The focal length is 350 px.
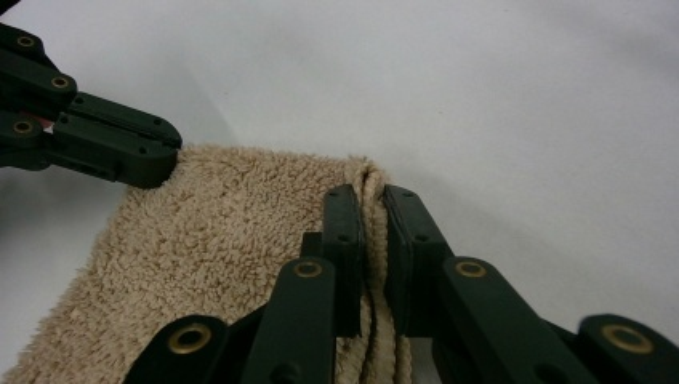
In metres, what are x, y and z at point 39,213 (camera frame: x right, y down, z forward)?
(-0.156, 0.011, 0.180)

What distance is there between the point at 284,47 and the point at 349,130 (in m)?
0.066

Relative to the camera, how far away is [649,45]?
115mm

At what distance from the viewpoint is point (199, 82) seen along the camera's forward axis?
18.3 centimetres

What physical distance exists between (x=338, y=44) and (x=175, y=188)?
9.7 cm

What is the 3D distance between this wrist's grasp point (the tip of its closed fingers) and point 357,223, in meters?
0.028

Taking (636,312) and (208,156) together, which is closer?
(636,312)

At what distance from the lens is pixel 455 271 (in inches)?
2.66

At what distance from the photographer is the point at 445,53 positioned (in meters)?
0.140

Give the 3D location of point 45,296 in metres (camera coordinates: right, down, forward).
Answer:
(-0.131, 0.047, 0.155)

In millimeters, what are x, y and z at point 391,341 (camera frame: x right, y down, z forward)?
(13, 35, 82)

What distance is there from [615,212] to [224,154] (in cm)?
12.9

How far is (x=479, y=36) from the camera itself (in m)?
0.139

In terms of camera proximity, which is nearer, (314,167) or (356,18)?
(314,167)

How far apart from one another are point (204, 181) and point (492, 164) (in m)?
0.101

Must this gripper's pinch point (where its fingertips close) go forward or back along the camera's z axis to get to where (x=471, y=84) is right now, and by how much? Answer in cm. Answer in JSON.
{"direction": "forward", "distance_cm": 1.8}

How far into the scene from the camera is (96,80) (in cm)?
21.5

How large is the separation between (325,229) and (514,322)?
4.2 centimetres

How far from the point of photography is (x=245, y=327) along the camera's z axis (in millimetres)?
62

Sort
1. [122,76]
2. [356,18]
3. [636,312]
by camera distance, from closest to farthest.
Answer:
1. [636,312]
2. [356,18]
3. [122,76]

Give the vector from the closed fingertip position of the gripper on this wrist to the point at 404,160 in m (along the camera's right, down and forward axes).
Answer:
(0.015, -0.020, 0.014)

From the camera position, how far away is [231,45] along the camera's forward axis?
0.187 meters

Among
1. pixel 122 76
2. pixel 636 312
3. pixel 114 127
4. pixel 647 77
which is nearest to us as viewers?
pixel 636 312

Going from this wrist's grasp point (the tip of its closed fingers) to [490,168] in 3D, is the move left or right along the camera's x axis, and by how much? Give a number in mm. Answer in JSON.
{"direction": "right", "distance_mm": 42}

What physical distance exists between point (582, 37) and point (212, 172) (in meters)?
0.143

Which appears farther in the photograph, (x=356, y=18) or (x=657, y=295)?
(x=356, y=18)

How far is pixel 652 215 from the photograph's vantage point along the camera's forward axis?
96 mm
